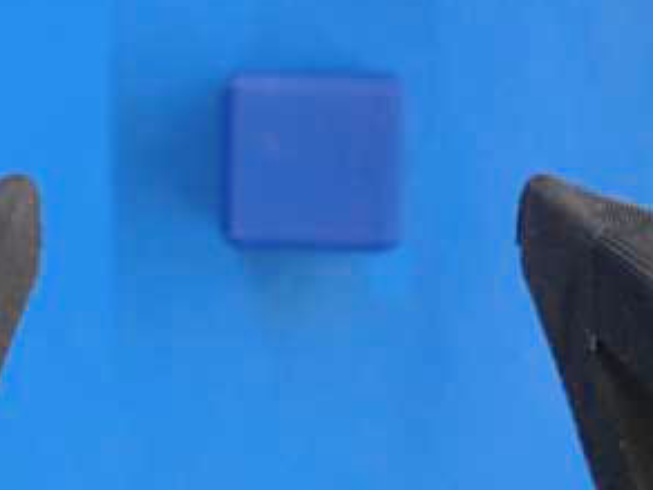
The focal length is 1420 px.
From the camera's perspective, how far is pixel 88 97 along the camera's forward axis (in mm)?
352

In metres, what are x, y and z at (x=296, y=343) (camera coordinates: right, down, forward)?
(-0.008, 0.025, 0.362)

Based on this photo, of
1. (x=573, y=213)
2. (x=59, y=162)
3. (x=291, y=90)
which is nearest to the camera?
(x=573, y=213)

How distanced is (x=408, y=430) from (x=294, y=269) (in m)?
0.050

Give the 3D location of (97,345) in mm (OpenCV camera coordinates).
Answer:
(-58, 25, 359)

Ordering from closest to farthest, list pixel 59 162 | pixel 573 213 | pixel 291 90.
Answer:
pixel 573 213 → pixel 291 90 → pixel 59 162

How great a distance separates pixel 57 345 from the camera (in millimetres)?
358

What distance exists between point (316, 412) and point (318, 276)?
0.035 metres

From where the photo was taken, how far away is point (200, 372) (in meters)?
0.362

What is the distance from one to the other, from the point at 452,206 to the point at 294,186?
0.058 m

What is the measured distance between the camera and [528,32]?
35.6cm

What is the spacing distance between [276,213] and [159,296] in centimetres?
5.5

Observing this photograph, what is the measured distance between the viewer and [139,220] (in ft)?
1.168

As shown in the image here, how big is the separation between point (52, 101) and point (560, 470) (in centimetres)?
15.9

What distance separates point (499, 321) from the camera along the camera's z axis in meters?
0.365

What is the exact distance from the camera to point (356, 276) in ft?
1.184

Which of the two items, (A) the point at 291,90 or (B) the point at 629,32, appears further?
(B) the point at 629,32

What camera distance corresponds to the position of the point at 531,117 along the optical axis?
14.14 inches

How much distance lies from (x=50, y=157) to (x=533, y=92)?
12.2cm

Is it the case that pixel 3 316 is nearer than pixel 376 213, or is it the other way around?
pixel 3 316

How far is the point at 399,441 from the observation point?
0.367 meters

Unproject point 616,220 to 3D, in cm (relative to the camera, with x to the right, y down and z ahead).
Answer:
(2.9, -0.2, 14.3)

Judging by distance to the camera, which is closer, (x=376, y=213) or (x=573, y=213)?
(x=573, y=213)
